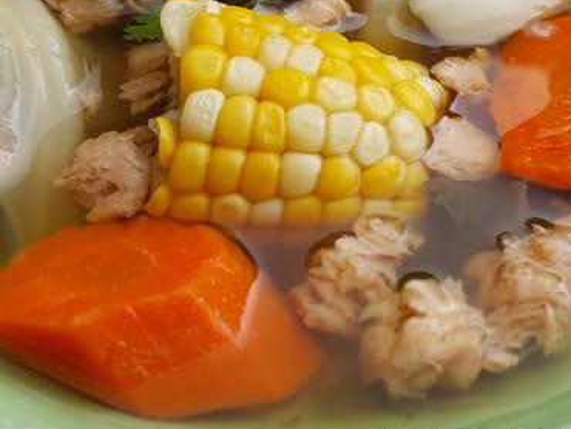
> Would the corn cob at (289, 122) go between two walls 2 cm apart?
(A) No (B) Yes
A
> What's the distance from my viewpoint to the corn cob at (289, 122)?
(A) 16.4 cm (B) 9.2 cm (C) 52.1 cm (D) 29.3 cm
D
